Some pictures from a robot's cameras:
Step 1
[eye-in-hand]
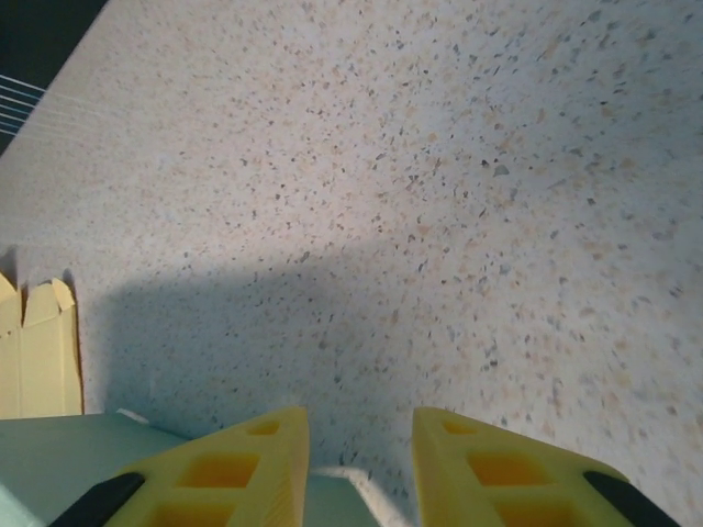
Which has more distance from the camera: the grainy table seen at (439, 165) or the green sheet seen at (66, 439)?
green sheet
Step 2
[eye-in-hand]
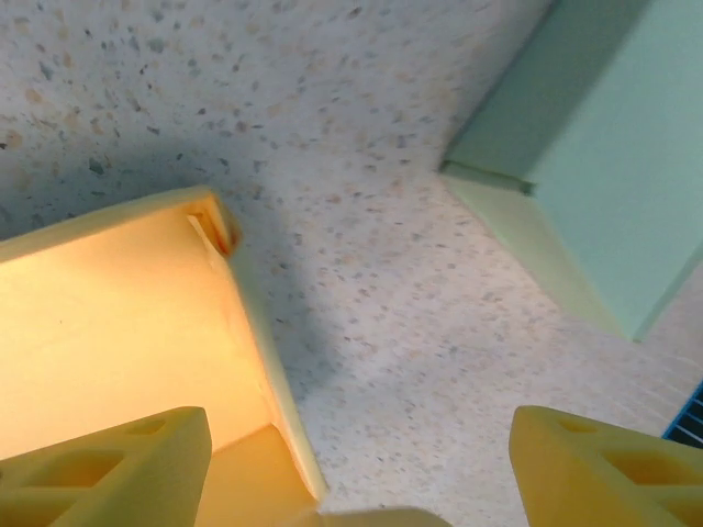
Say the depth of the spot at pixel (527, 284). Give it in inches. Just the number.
9.0
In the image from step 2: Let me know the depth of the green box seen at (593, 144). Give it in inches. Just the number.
5.8
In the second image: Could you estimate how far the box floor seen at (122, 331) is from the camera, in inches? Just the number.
5.1
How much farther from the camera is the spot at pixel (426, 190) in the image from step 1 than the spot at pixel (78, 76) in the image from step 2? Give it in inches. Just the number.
2.7
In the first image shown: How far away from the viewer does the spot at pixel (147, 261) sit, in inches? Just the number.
12.3
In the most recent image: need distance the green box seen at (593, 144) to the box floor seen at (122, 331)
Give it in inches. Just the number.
6.6
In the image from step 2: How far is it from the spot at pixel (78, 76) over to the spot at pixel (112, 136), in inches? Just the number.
0.6
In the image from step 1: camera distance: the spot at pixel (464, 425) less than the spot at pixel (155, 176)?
Yes.
